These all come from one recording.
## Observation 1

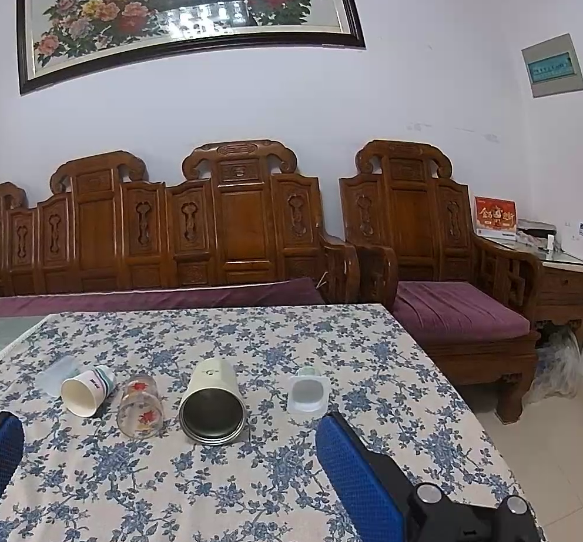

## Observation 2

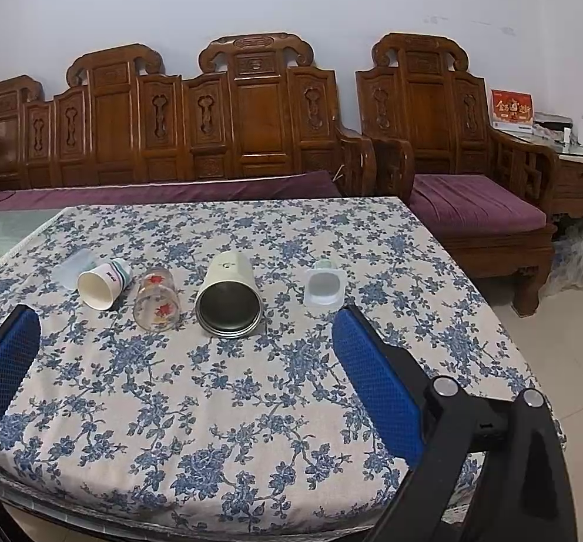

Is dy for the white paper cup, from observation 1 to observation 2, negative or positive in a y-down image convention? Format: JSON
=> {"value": "negative"}
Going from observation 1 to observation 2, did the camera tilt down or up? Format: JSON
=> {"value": "down"}
